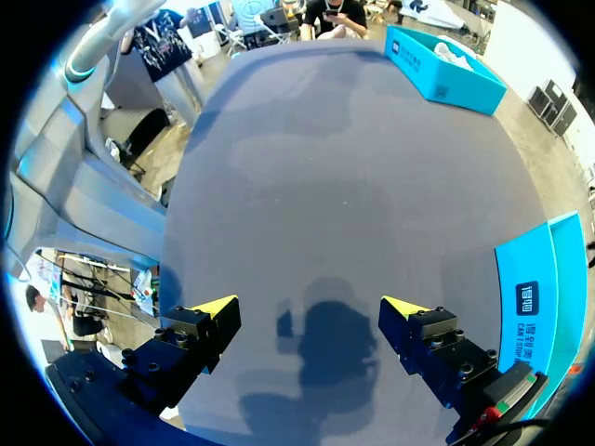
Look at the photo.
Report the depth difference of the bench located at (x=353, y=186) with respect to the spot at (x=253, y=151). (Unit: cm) -4.8
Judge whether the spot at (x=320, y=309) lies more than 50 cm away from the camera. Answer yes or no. no
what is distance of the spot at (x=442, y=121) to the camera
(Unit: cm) 34.8
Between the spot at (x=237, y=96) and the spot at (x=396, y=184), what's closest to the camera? spot at (x=396, y=184)
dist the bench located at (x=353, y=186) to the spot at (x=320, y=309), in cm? 19.9
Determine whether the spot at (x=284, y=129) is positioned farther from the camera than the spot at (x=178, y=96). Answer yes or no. no
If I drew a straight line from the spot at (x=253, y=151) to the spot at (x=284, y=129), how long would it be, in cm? 8.1
